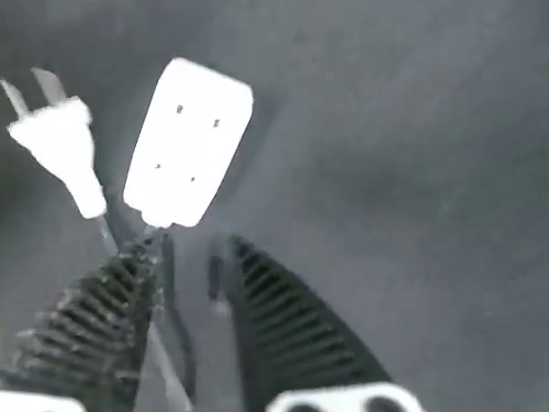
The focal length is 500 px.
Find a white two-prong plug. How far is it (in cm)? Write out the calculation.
Pixel: (53, 131)
Edges: (37, 161), (89, 114)
Span in the image = √((89 - 37)² + (161 - 114)²) = 70 px
Real span ≈ 2.5 cm
Depth = focal length · real span / span in the image = 500 · 2.5 / 70 = 17.9 cm
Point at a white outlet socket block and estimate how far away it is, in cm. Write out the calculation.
Pixel: (200, 111)
Edges: (142, 132), (228, 166)
Span in the image = √((228 - 142)² + (166 - 132)²) = 92 px
Real span ≈ 3.2 cm
Depth = focal length · real span / span in the image = 500 · 3.2 / 92 = 17.4 cm
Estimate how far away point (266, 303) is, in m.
0.10
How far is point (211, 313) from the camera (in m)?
0.22
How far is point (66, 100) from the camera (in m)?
0.17
